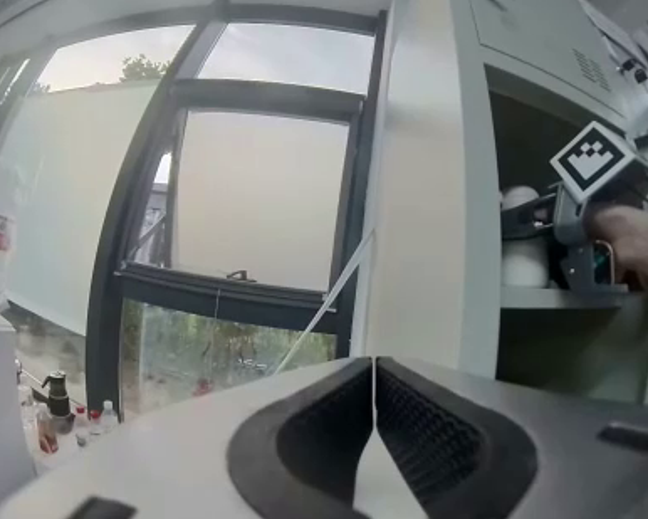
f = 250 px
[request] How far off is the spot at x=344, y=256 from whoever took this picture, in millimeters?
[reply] 885 millimeters
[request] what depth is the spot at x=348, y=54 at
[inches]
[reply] 40.3 inches
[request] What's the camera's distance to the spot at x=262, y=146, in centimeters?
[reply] 100.9 centimeters
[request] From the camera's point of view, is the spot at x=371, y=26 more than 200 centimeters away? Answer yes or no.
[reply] no
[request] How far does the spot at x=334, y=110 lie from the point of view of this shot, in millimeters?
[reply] 931 millimeters
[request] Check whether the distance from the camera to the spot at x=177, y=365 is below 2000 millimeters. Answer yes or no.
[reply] yes
